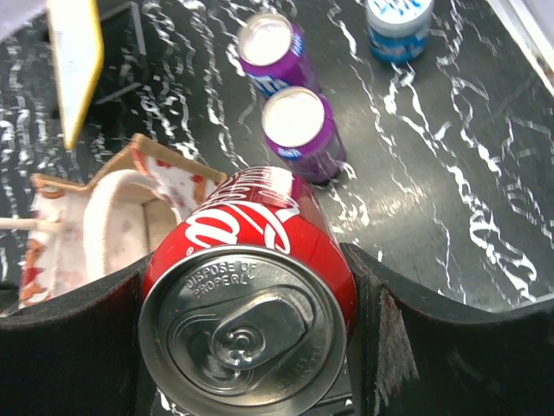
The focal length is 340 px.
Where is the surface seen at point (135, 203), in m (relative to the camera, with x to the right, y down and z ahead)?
(-0.185, -0.010, 0.441)

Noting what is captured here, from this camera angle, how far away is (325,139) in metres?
0.297

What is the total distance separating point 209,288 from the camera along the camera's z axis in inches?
3.56

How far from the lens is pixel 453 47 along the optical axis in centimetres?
37.5

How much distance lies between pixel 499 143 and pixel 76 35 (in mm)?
495

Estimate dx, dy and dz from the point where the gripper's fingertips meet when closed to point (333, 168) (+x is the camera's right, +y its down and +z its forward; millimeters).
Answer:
(68, -62, 216)

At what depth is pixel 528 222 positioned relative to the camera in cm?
32.7

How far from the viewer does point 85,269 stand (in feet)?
1.185

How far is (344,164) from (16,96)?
0.580m

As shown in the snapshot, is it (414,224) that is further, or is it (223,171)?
(223,171)

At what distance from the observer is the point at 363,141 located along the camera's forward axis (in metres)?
0.389

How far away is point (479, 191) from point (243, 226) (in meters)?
0.329

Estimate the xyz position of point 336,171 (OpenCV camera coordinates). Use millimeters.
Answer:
(66, -45, 381)

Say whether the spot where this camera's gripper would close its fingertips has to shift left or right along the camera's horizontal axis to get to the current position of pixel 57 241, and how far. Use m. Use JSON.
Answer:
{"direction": "left", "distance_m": 0.209}

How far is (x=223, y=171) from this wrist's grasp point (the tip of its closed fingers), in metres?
0.301

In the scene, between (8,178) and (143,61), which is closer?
(143,61)

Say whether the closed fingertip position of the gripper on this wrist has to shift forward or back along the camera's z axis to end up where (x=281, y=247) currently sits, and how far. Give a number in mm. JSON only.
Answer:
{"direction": "back", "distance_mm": 56}

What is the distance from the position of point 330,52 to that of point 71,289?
398 mm

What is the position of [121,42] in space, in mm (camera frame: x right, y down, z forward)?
(-244, -264, 527)

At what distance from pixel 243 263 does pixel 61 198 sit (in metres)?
0.316

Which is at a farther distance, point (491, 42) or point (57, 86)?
point (57, 86)

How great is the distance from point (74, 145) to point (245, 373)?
0.492 metres

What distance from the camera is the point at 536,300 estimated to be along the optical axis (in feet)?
1.036

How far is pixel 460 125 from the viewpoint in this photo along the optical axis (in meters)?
0.360

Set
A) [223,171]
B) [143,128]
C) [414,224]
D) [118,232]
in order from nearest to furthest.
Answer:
[414,224] → [118,232] → [223,171] → [143,128]

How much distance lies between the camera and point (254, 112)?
437 mm

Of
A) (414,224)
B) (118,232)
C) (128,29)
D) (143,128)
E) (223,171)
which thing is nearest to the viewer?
(414,224)
